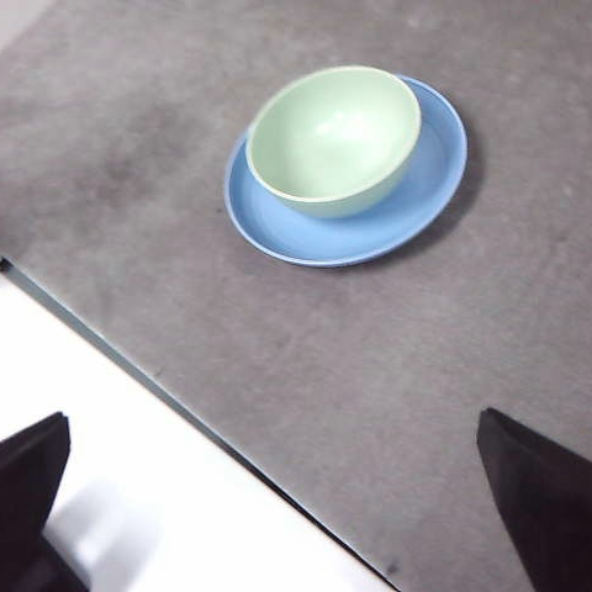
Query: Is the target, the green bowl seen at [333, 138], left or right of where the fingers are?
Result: right
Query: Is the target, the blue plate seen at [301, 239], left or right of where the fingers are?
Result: right
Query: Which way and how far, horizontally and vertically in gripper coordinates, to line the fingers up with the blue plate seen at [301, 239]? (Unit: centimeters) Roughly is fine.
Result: right: 2 / down: 5
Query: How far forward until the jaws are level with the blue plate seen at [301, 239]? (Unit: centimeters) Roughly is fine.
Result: 34
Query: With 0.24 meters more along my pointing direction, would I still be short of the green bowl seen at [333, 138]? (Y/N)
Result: Y
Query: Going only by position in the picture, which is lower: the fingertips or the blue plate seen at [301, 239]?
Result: the fingertips
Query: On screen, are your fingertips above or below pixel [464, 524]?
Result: above
